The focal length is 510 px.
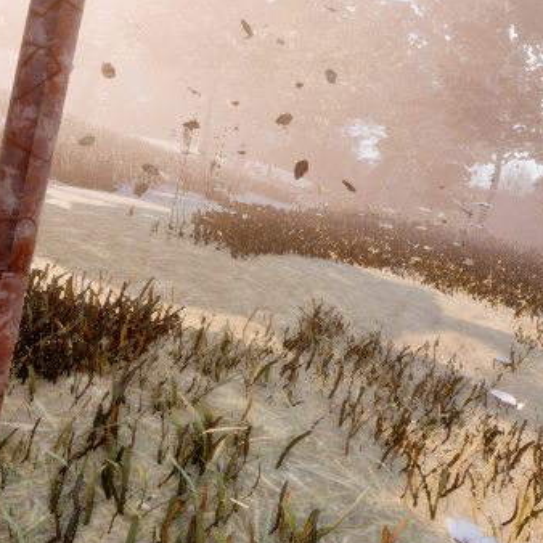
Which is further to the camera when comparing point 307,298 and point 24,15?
point 24,15

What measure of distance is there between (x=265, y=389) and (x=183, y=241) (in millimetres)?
6309

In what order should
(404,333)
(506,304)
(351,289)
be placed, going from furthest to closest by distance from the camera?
1. (506,304)
2. (351,289)
3. (404,333)

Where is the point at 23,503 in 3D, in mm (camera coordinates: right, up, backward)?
(-1075, -987, -2447)

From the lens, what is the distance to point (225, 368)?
4.71 m

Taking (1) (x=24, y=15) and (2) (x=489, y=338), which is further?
(1) (x=24, y=15)

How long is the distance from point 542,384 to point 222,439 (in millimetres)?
6531

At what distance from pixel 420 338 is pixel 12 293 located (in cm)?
766

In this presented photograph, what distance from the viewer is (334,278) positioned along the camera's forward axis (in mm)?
10650

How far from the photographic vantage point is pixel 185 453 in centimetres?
317

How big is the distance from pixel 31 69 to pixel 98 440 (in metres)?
2.12

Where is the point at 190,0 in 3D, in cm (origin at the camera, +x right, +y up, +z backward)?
(-686, 2304, -4116)

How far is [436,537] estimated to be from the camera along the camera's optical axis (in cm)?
325

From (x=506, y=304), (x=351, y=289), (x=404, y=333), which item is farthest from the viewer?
(x=506, y=304)

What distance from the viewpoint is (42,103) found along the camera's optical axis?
1.62 metres

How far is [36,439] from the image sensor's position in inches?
113

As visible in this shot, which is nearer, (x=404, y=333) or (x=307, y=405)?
(x=307, y=405)

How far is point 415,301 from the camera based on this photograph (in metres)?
10.5

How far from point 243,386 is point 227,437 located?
1.25 meters

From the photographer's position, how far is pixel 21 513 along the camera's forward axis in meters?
2.40

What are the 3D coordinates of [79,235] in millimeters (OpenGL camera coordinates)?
(-3229, 665, -8821)

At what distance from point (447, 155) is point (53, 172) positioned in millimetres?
60260

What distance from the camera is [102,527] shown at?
2452 mm
